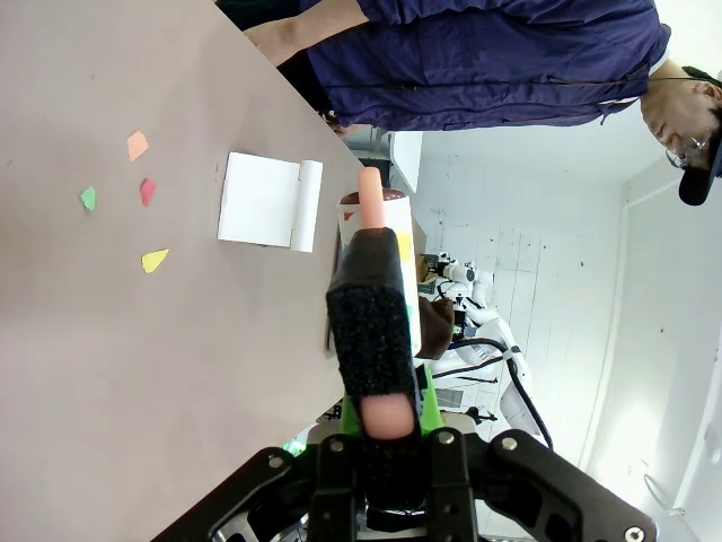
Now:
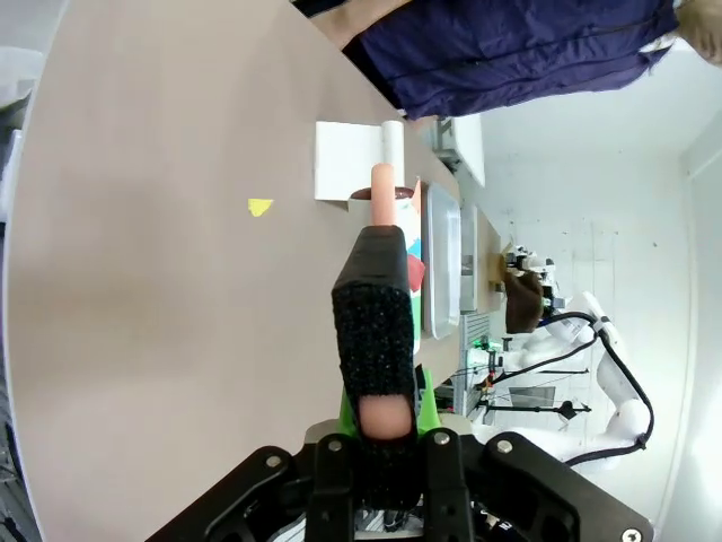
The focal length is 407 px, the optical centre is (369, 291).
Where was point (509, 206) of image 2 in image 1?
[441, 206]
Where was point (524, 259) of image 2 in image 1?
[446, 266]
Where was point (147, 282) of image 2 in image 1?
[31, 360]
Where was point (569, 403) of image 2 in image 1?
[475, 409]
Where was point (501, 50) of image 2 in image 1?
[446, 80]
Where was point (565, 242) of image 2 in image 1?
[491, 249]
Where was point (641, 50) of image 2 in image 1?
[599, 102]
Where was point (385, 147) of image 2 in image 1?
[300, 186]
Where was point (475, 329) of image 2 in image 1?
hidden
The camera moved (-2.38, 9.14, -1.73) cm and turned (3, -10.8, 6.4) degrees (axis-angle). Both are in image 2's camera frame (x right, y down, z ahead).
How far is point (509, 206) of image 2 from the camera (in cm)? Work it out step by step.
Match in image 1: (441, 206)
Lens distortion: too large to triangulate
Depth ≈ 405.4 cm
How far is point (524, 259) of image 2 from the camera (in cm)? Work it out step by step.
Match in image 1: (446, 266)
Lens distortion: too large to triangulate
Depth ≈ 237.8 cm
